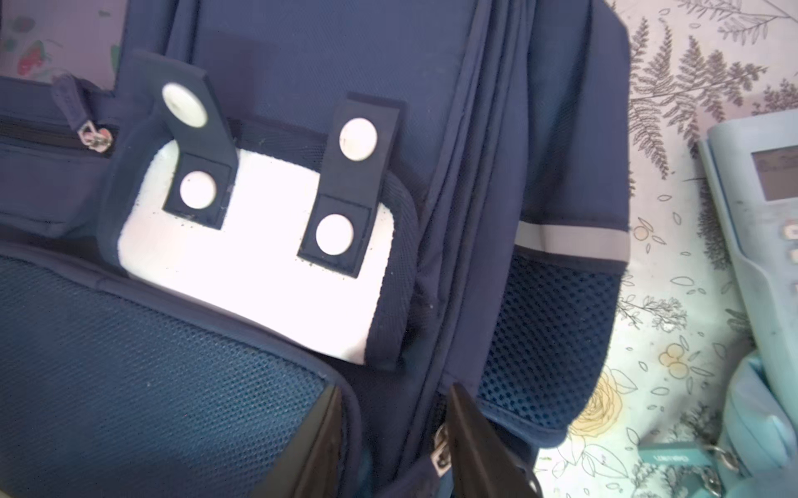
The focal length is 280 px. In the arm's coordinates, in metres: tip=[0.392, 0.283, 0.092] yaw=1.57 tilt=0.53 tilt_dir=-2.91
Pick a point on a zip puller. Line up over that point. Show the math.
Zip puller: at (67, 92)
Going straight down, the gripper lands at: (392, 398)
Error right in the image ≈ -0.155 m
Error up in the image ≈ 0.119 m
Image right, in the arm's axes = (cos(yaw), sin(yaw)) = (cos(1.57), sin(1.57)) = (0.001, 1.000)
Image up, in the arm's axes = (-sin(yaw), cos(yaw)) = (-1.000, 0.001)
Move = error right * image right + error up * image up = -0.155 * (0.001, 1.000) + 0.119 * (-1.000, 0.001) = (-0.119, -0.155) m
Goal = tip + move = (0.392, 0.283) + (-0.119, -0.155) = (0.273, 0.128) m
Length of the move = sqrt((-0.119)^2 + (-0.155)^2) = 0.195 m
Lined up to begin with (within 0.02 m)? 0.195 >= 0.02, so no
